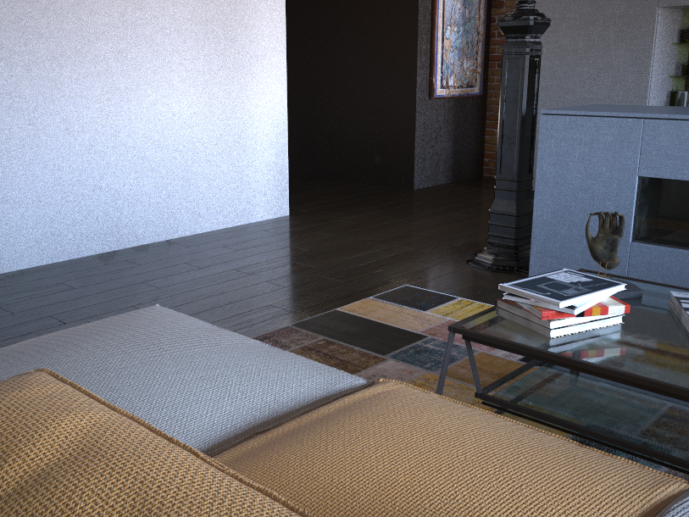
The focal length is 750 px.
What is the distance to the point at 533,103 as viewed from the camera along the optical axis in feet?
12.9

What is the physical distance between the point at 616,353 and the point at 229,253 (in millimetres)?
2901

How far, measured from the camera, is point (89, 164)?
4.21 m

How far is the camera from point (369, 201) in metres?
6.02

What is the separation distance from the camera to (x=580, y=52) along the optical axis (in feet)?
19.0

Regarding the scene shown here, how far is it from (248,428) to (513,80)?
2877 mm

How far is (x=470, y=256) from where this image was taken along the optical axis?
4262 millimetres

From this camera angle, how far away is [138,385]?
1.59 m

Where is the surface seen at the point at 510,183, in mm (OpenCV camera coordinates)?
(867, -391, 3986)

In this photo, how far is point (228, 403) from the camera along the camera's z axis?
1567 millimetres

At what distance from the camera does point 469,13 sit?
21.8 ft

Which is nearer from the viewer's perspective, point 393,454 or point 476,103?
point 393,454

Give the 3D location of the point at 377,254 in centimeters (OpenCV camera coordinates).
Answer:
(19, -2, 434)

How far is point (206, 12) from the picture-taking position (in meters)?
4.64

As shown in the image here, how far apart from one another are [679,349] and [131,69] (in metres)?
3.48

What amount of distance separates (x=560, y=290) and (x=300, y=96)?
567 cm

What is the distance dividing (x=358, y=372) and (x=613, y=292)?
100 centimetres

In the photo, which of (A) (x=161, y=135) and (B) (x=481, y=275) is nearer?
(B) (x=481, y=275)

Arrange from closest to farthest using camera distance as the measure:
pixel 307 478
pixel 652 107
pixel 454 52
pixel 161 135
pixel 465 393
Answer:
pixel 307 478, pixel 465 393, pixel 652 107, pixel 161 135, pixel 454 52

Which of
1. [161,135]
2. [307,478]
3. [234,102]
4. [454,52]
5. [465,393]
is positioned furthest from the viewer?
[454,52]

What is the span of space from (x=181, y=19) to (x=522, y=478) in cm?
396

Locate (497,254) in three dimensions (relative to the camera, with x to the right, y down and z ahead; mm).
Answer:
(812, -19, 4052)

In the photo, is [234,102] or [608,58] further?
[608,58]
